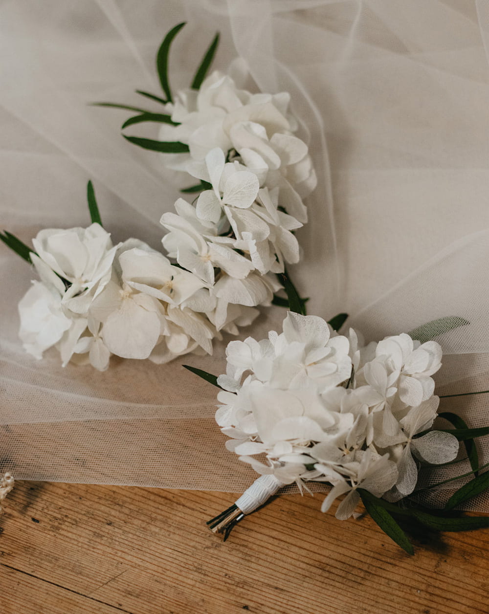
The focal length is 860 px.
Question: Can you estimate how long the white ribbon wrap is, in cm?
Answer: 1.9

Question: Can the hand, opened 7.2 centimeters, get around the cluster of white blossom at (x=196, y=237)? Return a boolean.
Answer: True

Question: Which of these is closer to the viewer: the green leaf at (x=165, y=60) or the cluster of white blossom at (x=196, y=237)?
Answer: cluster of white blossom

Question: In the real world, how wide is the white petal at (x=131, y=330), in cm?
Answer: 2.4

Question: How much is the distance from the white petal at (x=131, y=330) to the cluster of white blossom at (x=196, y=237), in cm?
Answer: 4.7

